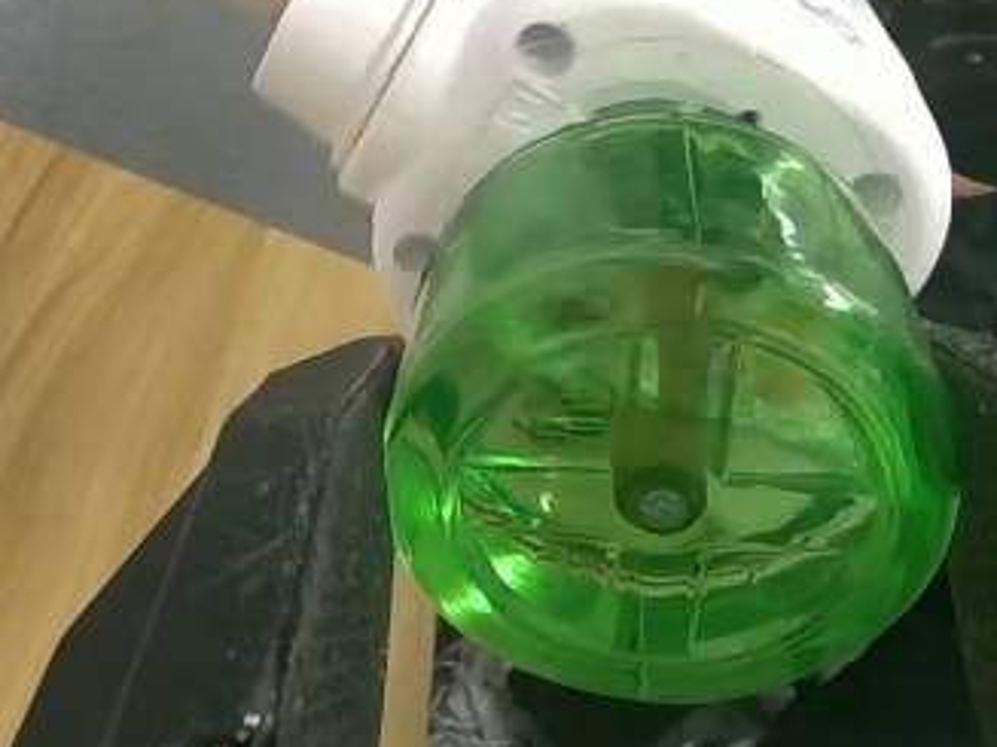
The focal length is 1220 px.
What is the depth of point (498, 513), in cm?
9.1
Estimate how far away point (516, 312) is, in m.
0.09
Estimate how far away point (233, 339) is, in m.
0.50
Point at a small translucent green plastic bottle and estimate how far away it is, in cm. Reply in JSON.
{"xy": [672, 483], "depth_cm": 8.9}
